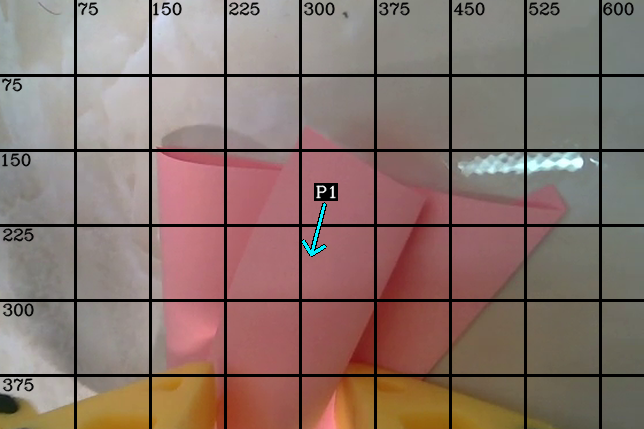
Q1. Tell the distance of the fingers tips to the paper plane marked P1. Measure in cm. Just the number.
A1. 3.2

